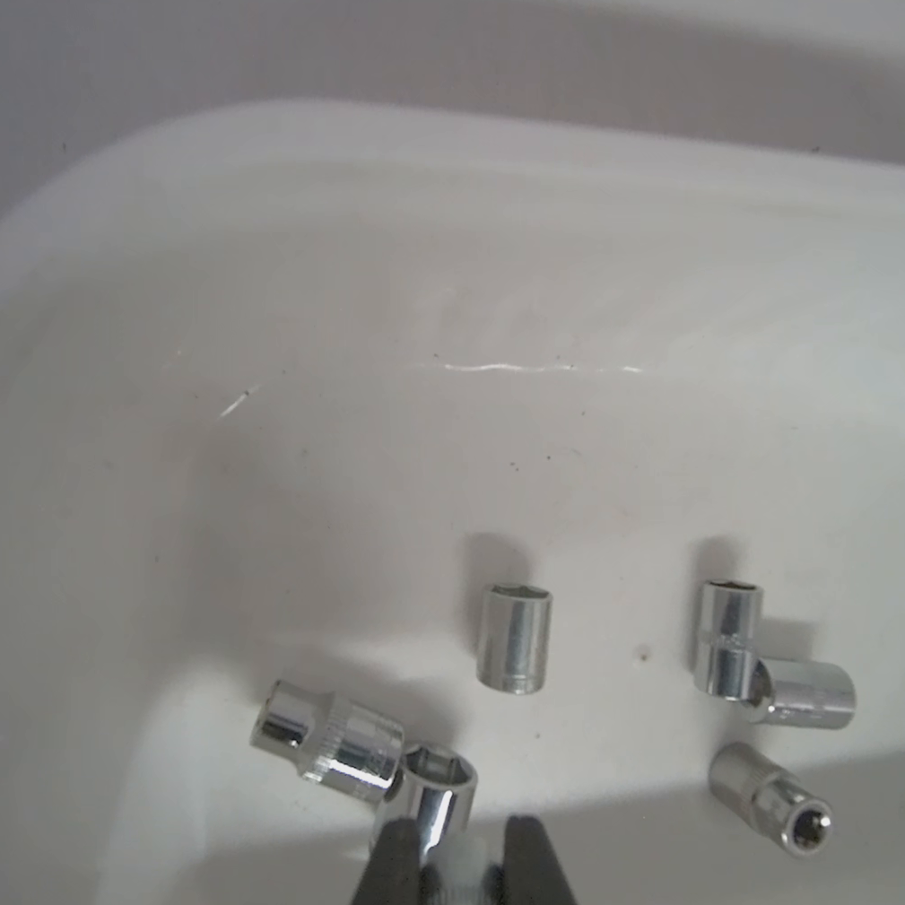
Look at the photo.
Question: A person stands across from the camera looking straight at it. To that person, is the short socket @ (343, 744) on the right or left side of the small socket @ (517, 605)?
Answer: right

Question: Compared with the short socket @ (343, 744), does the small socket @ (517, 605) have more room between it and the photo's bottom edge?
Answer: yes

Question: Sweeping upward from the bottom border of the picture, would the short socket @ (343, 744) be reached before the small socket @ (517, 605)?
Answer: yes

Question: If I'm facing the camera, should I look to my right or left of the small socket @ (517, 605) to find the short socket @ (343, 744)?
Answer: right

